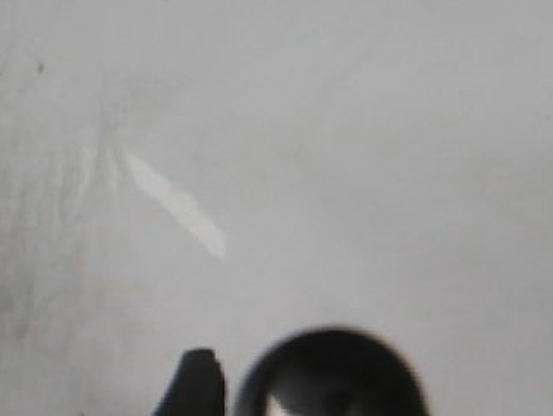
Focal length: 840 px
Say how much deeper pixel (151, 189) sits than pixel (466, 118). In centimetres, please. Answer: About 2.9 centimetres further away.
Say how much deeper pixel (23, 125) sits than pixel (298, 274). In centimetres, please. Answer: About 4.3 centimetres further away.
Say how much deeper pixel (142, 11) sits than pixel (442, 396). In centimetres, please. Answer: About 5.4 centimetres further away.
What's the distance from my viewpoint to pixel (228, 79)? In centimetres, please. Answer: Roughly 21.4 centimetres.
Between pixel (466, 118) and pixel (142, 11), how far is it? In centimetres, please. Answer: Around 9.7 centimetres, point to point.
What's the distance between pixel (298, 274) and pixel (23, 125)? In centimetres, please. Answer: I get 9.6 centimetres.
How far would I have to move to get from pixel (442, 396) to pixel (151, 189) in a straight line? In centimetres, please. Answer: It's about 8.9 centimetres.
